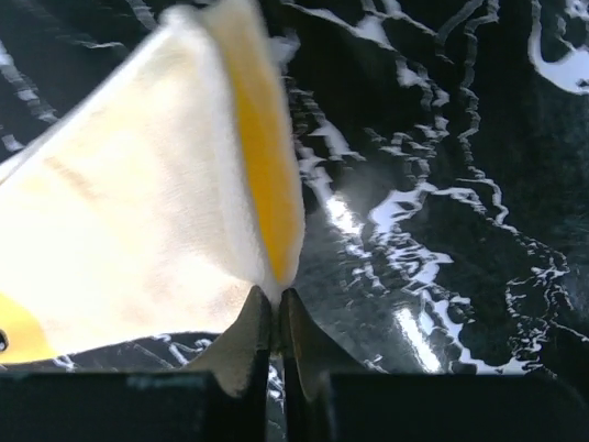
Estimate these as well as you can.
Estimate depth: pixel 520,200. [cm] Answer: 16.8 cm
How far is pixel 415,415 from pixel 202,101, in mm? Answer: 163 mm
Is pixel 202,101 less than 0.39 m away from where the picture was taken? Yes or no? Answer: Yes
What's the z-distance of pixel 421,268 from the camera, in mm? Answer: 198 mm
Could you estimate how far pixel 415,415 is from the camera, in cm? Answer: 3.2 cm
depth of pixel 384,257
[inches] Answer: 7.9 in
